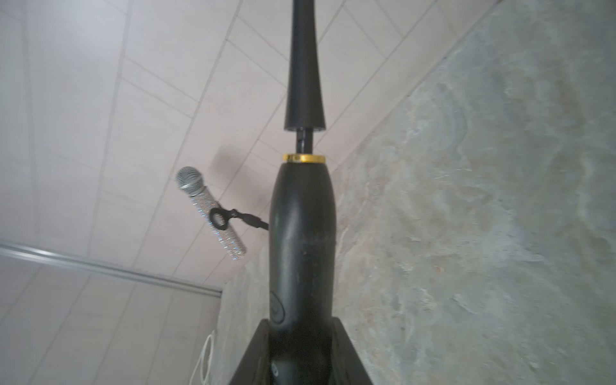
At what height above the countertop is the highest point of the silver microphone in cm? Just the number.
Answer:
30.4
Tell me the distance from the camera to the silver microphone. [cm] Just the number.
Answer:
40.7
